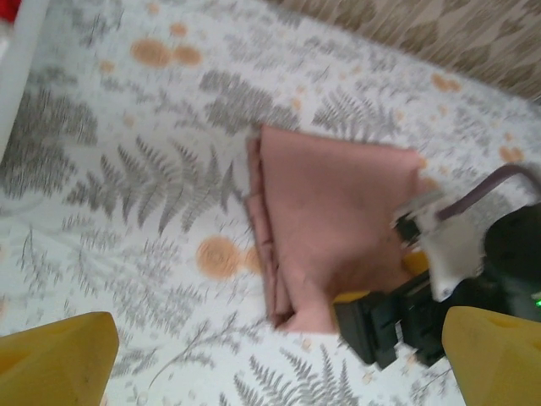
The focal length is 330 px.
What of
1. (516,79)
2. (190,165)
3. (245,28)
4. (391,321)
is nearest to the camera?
(391,321)

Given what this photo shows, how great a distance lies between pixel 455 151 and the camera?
0.532 meters

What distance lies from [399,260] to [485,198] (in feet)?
0.821

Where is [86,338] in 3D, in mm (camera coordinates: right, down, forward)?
(-46, 33, 81)

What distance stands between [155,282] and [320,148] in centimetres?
24.2

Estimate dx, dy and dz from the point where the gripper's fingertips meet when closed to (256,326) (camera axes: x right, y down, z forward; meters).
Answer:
(-0.017, 0.077, 0.204)

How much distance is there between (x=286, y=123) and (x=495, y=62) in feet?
1.732

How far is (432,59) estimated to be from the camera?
24.87 inches

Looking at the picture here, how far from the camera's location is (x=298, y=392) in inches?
11.44

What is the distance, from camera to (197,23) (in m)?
0.408

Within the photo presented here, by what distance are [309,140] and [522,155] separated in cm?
48.5

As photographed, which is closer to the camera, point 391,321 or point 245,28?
point 391,321

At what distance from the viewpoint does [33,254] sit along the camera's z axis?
0.818 feet

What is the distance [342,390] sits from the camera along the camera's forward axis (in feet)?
1.009

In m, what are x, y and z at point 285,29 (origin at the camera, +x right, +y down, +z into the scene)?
(0.017, -0.252, 0.473)

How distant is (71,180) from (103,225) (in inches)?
1.90

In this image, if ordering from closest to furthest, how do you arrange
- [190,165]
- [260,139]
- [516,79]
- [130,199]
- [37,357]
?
[37,357], [130,199], [190,165], [260,139], [516,79]

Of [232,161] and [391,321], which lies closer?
[391,321]

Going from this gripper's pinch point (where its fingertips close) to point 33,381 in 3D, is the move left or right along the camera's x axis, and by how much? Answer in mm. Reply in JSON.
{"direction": "left", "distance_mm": 49}

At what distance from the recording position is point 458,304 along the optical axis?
0.779 feet

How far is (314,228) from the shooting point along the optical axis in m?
0.349

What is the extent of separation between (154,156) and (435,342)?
0.293m

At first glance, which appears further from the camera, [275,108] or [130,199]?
[275,108]

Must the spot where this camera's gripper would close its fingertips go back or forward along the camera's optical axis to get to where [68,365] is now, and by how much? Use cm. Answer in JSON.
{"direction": "back", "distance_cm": 1.9}

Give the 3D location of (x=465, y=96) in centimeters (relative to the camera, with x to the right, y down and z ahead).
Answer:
(36.3, -20.3, 61.7)

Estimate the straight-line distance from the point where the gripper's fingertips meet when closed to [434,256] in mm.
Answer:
191

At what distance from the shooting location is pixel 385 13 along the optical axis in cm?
53.3
